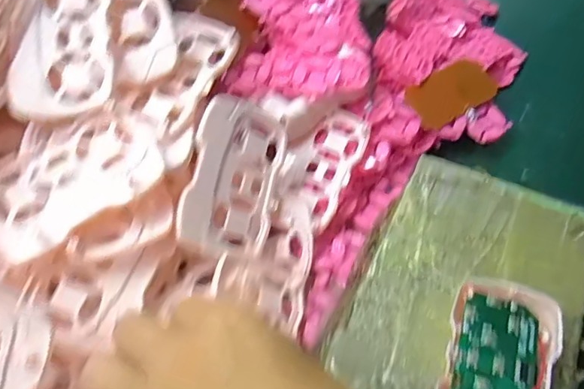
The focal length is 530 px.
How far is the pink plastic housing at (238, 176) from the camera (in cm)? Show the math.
Endpoints: (253, 103), (212, 258)
Actual size ≈ 9.2 cm
Size in the image = √((253 - 212)² + (258 - 103)²) = 160 px
Distance = focal length · actual size / size in the image = 530 · 9.2 / 160 = 30.5 cm
